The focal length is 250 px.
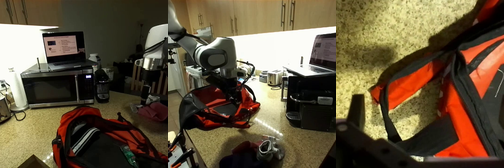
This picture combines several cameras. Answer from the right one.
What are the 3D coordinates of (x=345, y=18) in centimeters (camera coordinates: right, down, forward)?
(-9.5, -8.3, 30.6)

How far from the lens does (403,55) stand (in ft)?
1.131

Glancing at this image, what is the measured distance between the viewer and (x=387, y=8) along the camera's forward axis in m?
0.312

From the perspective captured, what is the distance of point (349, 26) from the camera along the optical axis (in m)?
0.311

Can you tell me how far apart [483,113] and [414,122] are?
0.118m

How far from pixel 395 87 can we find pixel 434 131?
3.21 inches

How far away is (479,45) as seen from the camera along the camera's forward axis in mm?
293

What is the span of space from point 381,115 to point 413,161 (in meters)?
0.297

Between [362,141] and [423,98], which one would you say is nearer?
[362,141]

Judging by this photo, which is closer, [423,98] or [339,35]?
[339,35]

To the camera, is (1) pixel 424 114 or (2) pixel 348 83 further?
(1) pixel 424 114

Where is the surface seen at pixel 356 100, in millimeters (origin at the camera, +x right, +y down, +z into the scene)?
(-37, 10, 142)

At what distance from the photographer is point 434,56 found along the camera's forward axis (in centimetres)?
32.4

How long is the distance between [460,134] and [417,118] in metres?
0.095

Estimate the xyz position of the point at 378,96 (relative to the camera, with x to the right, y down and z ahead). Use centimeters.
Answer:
(-5.7, 1.7, 33.8)

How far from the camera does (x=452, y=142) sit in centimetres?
30.2

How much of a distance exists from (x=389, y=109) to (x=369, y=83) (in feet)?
0.152

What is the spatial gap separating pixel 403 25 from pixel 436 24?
45 millimetres

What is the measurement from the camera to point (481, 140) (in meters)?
0.319

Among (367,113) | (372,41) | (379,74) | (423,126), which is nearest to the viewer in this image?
(372,41)

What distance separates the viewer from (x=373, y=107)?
1.212ft

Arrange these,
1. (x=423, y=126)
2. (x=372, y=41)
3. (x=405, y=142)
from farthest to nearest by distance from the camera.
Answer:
(x=423, y=126) → (x=372, y=41) → (x=405, y=142)

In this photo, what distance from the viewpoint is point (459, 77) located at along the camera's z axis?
11.59 inches
